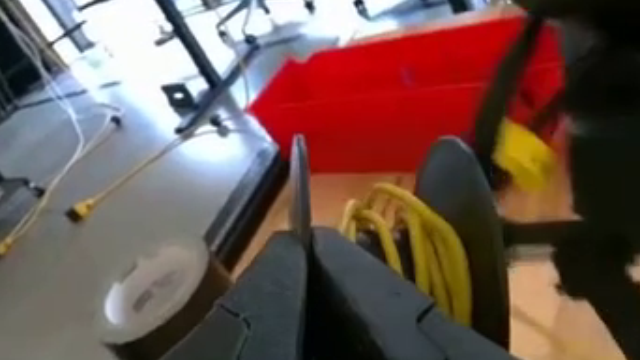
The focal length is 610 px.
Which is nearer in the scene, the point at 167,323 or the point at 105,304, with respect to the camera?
the point at 167,323

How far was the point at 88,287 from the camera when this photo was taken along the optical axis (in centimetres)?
231.8

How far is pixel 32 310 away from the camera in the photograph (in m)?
2.364

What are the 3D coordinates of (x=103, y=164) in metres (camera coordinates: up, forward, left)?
(0.088, 3.287, 1.222)

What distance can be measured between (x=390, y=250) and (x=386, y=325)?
0.199 ft

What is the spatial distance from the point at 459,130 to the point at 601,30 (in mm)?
335

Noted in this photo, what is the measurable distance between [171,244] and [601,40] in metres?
0.355

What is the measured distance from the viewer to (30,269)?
2665mm

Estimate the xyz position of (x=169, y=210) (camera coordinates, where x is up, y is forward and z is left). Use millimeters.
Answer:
(-131, 2519, 644)

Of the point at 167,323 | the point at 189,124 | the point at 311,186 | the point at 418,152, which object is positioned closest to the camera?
the point at 167,323

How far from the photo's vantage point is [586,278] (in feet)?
0.887

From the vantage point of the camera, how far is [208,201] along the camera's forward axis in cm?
243.0

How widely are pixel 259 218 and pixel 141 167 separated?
2.467m

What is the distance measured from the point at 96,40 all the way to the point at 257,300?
5.278 m

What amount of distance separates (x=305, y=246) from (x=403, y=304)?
0.023 m

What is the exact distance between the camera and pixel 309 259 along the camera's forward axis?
0.298 feet

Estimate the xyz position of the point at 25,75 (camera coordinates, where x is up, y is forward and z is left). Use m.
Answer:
(0.831, 4.563, 2.364)

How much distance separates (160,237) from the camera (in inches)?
93.56

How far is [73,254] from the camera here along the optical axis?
259.3 cm

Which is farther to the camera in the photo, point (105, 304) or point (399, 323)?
point (105, 304)

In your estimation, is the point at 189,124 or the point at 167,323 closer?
the point at 167,323

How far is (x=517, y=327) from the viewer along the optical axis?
17.84 inches

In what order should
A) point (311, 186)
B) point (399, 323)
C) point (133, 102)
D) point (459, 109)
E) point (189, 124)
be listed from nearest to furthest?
point (399, 323) → point (459, 109) → point (311, 186) → point (189, 124) → point (133, 102)
